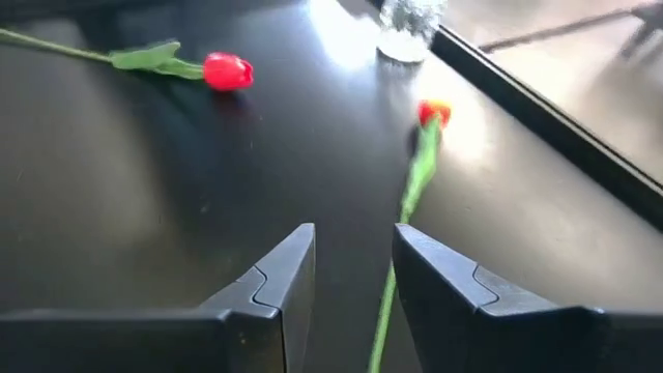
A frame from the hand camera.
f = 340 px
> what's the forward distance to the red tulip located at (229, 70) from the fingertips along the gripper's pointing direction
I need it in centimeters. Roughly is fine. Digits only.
23
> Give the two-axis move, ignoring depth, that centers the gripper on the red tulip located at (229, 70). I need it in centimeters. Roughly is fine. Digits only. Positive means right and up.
[-10, 4]
